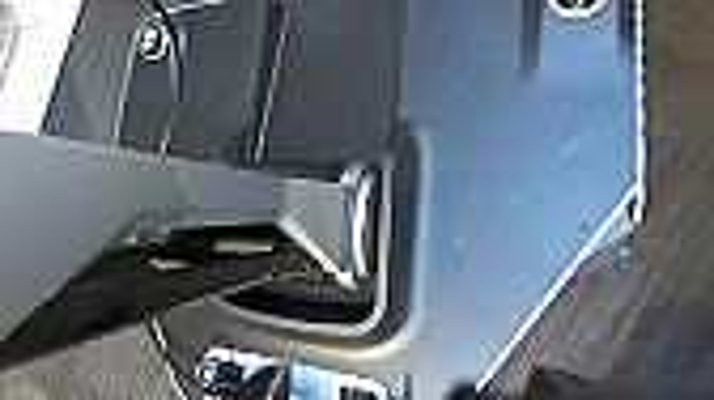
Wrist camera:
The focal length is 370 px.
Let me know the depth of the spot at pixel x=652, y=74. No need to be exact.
23 in
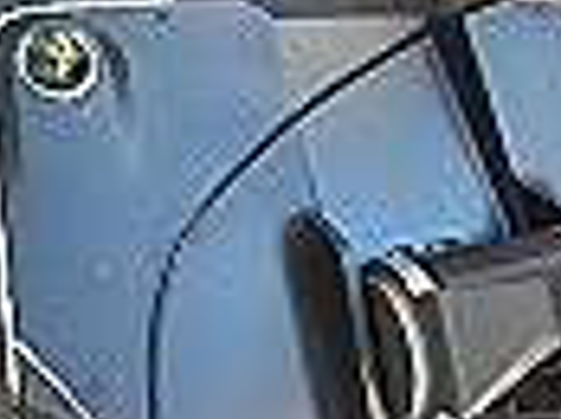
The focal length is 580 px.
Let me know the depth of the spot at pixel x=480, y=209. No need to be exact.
21 in
